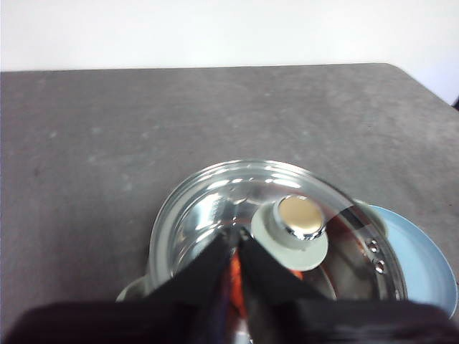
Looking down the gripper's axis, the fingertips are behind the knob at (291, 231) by 107 mm.
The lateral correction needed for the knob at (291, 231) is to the right.
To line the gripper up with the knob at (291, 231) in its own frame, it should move 44 mm to the right and 60 mm down.
